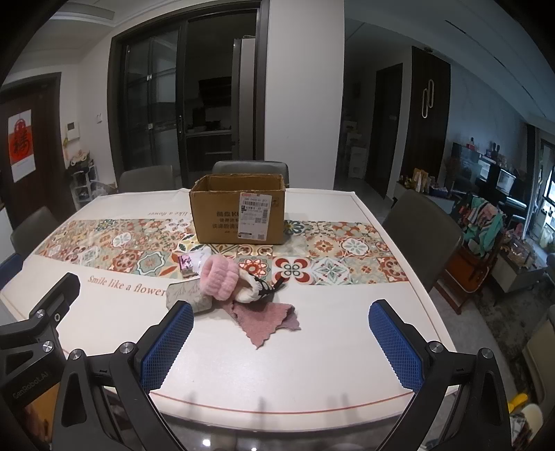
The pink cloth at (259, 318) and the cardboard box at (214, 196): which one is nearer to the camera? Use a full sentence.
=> Of the pink cloth at (259, 318) and the cardboard box at (214, 196), the lower depth value goes to the pink cloth.
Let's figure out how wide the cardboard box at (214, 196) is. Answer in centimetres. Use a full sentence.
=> The real width of the cardboard box at (214, 196) is roughly 23.3 centimetres.
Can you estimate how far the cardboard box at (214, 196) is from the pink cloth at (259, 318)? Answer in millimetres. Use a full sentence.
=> The Euclidean distance from the pink cloth at (259, 318) to the cardboard box at (214, 196) measures 297 millimetres.
